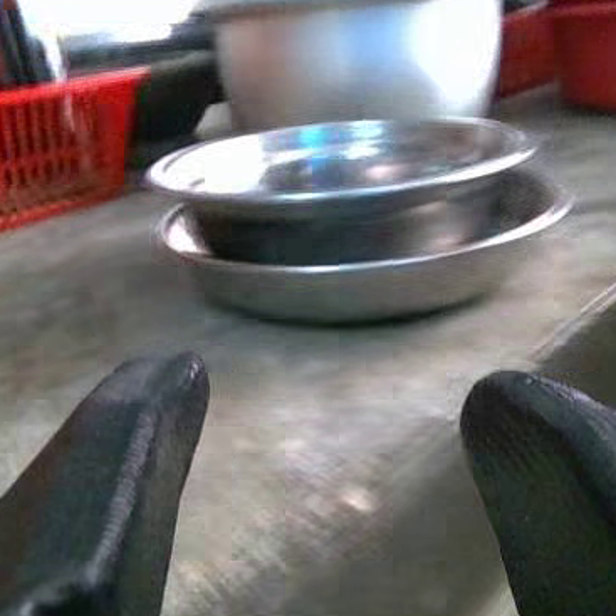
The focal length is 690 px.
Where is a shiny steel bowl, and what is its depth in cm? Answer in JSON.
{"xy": [324, 172], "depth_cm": 35.0}
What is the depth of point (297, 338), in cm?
25.3
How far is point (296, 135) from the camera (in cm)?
35.9
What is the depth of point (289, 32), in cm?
43.5
